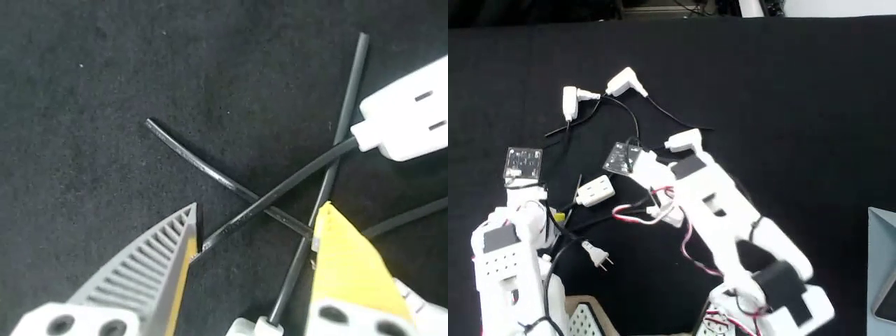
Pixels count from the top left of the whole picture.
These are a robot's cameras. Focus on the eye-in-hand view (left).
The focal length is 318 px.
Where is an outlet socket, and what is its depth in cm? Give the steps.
Location: (412, 116)
Edges: (393, 82), (429, 153)
Size in pixels = √((429 - 393)² + (153 - 82)²) = 80 px
Actual size ≈ 2.9 cm
Depth = focal length × actual size / size in pixels = 318 × 2.9 / 80 = 11.5 cm
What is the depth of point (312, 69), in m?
0.141
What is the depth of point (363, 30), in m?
0.137
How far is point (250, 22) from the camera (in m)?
0.144
